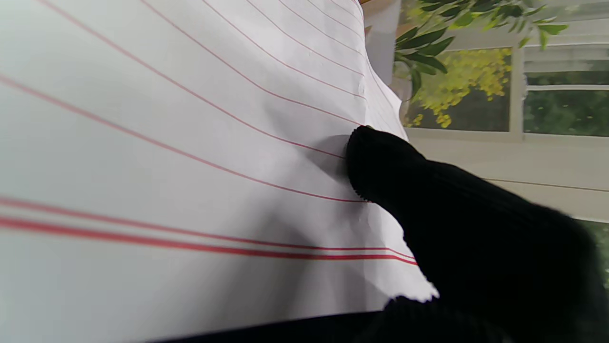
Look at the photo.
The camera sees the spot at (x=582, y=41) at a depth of 43.9 cm.
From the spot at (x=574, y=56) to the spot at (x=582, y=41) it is 3.2 cm.
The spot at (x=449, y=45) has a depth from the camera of 50.5 cm.
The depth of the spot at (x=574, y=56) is 43.8 cm.
